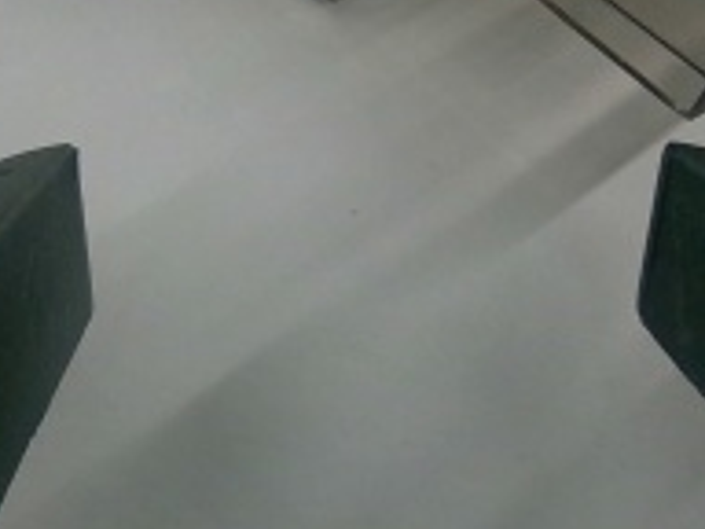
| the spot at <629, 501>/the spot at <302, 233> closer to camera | the spot at <629, 501> |
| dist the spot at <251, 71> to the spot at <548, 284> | 6.9 centimeters |
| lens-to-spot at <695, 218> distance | 8.9 centimeters |
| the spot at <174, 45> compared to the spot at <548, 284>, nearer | the spot at <548, 284> |
